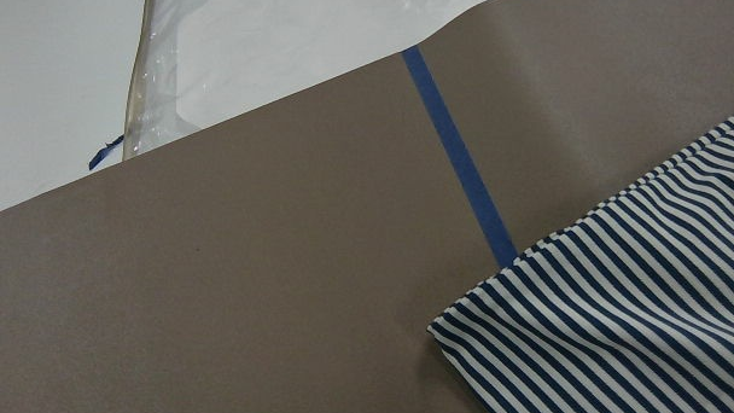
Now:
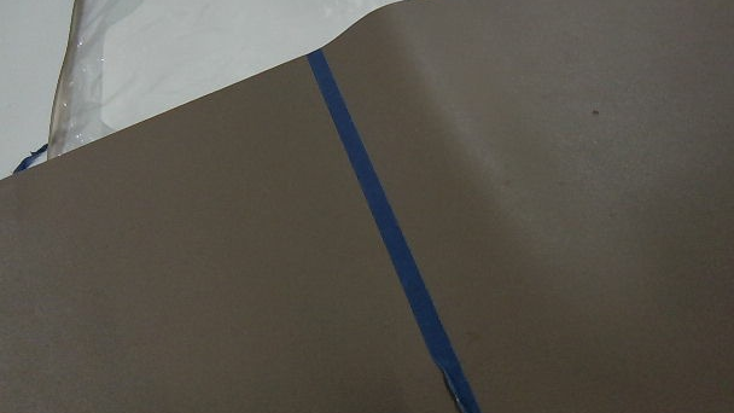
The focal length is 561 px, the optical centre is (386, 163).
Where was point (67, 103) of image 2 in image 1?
[141, 95]
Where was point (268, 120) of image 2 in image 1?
[363, 120]
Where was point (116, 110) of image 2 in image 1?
[191, 103]
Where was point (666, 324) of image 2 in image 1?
out of view
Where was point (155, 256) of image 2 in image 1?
[248, 261]
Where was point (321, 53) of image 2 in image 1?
[417, 51]
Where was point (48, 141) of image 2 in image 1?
[124, 133]
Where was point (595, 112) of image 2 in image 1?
[729, 121]
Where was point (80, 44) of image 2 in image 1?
[153, 35]
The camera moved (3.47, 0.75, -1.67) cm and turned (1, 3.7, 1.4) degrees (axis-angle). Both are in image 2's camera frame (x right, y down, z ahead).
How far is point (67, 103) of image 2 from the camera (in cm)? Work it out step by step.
In image 1: (141, 95)
Lens distortion: small
Corrected for the turn = (141, 95) rotated by (-1, -3.7, -1.4) degrees = (96, 110)
Parallax in x = 96 − 67 = 29 px
Pixels from centre = 96 − 386 = -290 px
Depth = (focal length × move right − pixels from centre × move ahead) / parallax = (561 × 3.47 − (-290) × (-1.67)) / 29 = (1946.67 − 484.3) / 29 = 1462.37 / 29 = 50.4 cm
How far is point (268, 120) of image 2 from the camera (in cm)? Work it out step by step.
In image 1: (363, 120)
Lens distortion: small
Corrected for the turn = (363, 120) rotated by (-1, -3.7, -1.4) degrees = (326, 131)
Parallax in x = 326 − 268 = 58 px
Pixels from centre = 326 − 386 = -60 px
Depth = (focal length × move right − pixels from centre × move ahead) / parallax = (561 × 3.47 − (-60) × (-1.67)) / 58 = (1946.67 − 100.2) / 58 = 1846.47 / 58 = 31.8 cm
